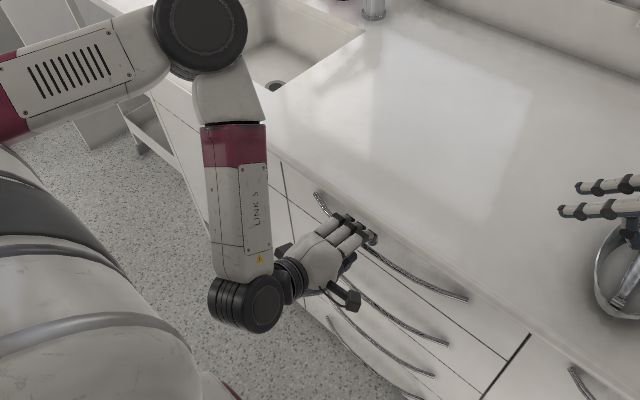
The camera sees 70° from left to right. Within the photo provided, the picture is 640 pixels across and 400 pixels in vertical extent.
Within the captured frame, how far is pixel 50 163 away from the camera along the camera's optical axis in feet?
6.59

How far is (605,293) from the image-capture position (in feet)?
1.82

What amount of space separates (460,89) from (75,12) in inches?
52.47

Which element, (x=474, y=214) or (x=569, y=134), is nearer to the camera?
(x=474, y=214)

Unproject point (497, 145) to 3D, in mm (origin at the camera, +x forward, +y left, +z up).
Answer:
(726, -284, 87)

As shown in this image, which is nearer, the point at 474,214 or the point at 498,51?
the point at 474,214

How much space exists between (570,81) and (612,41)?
0.310ft

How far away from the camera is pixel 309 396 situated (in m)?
1.33

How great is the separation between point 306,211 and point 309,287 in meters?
0.31

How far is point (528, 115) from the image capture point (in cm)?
76.7

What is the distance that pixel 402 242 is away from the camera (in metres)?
0.63

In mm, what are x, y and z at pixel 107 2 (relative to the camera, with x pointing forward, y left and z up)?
(1223, 572, 531)

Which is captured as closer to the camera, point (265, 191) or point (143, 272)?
point (265, 191)

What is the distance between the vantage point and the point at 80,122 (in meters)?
1.94

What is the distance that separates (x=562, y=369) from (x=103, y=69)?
2.207 ft

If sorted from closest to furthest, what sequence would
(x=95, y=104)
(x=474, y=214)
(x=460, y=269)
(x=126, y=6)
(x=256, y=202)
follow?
(x=95, y=104) < (x=256, y=202) < (x=460, y=269) < (x=474, y=214) < (x=126, y=6)

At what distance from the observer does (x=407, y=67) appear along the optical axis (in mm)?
870

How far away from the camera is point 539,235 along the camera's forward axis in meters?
0.61

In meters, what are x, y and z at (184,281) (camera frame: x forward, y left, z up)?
(1.596, 0.476, -0.286)

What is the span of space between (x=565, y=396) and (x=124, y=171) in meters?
1.81

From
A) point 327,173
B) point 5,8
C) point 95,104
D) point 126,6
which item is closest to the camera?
point 95,104

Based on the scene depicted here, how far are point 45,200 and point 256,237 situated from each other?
0.24 m

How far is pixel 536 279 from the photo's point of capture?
574 millimetres
